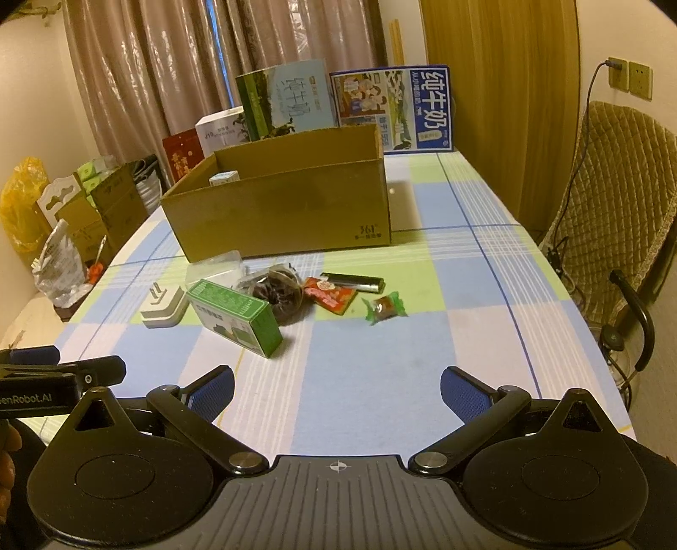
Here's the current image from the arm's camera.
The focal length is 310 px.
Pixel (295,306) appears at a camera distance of 353 millimetres.
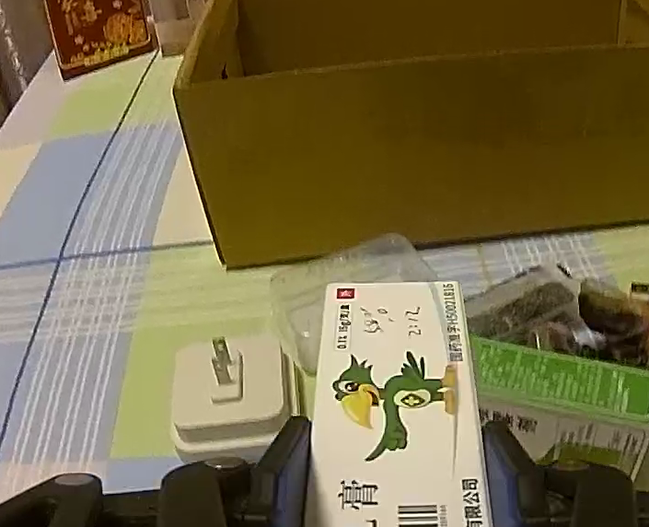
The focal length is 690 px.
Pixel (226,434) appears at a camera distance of 317 millimetres.
